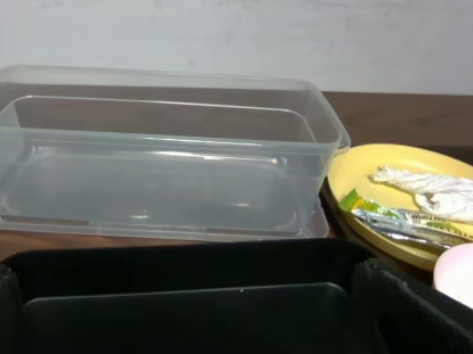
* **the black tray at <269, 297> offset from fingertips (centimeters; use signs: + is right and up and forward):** (6.5, -14.8, 12.9)
